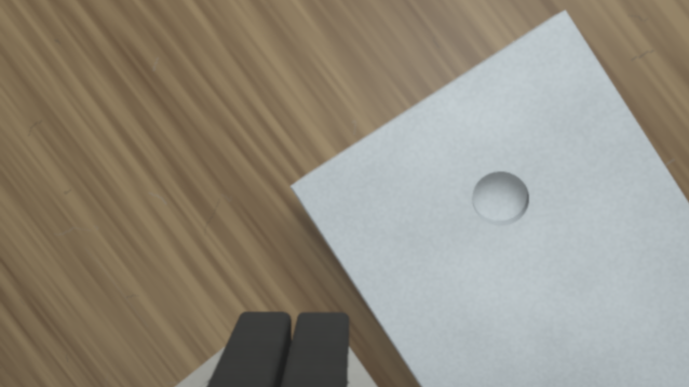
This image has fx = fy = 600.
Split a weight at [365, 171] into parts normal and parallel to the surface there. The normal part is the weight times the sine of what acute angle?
90°.

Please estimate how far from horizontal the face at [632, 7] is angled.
0°.

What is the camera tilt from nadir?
16°.

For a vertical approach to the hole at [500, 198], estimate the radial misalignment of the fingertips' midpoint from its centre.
3.9 cm.

